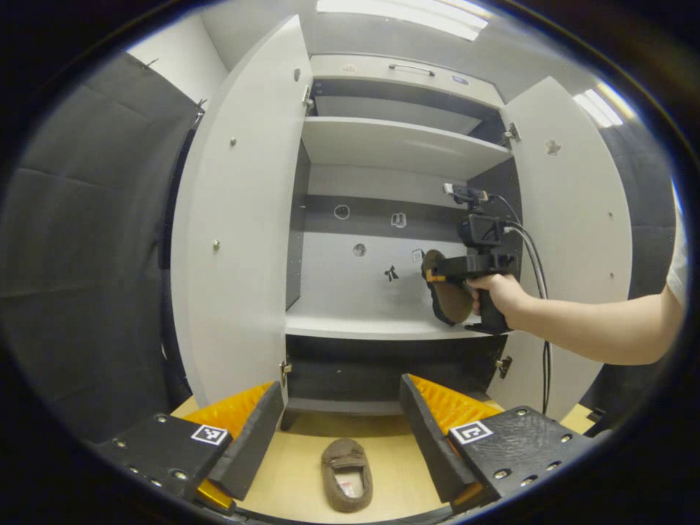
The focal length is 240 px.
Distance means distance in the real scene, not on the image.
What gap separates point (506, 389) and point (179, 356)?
1.191m

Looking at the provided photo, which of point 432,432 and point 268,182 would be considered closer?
point 432,432

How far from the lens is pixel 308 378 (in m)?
0.467

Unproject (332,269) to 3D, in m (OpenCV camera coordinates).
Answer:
(-0.053, 0.024, 0.717)

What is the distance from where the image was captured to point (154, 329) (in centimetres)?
65.5

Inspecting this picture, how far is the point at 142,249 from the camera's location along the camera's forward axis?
24.90 inches

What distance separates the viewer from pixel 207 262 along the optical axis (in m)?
0.157

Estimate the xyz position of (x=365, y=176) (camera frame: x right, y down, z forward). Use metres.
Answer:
(0.052, -0.307, 0.684)

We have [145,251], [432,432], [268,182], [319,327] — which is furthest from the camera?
[145,251]

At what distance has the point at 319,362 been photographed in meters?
0.552

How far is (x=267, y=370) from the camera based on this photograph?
282mm

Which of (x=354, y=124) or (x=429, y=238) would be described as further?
(x=429, y=238)

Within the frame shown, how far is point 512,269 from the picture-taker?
314 millimetres

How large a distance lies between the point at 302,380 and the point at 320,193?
591mm

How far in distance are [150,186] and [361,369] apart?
108.4 centimetres

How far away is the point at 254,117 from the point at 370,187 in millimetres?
529

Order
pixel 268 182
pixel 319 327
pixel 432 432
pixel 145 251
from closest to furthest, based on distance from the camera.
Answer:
pixel 432 432 < pixel 268 182 < pixel 319 327 < pixel 145 251

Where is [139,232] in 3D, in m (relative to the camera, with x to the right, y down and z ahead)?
(-0.807, -0.139, 0.616)

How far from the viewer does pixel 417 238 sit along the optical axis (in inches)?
28.12

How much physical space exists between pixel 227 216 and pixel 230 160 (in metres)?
0.060

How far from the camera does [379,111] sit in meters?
0.575

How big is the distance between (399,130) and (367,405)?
0.672m

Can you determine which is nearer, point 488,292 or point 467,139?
point 488,292
